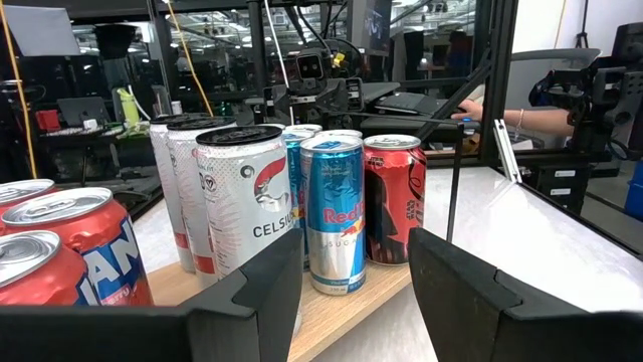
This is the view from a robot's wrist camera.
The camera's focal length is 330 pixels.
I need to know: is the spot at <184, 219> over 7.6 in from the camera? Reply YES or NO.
YES
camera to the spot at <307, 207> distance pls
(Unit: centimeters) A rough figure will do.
About 28 cm.
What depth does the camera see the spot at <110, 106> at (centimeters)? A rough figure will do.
I'd say 241 cm.
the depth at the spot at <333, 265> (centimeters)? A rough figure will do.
About 28 cm from the camera.
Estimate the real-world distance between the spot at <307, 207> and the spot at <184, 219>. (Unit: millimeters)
Close to 110 mm.
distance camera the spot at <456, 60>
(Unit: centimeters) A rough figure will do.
The camera is 359 cm from the spot at <456, 60>.
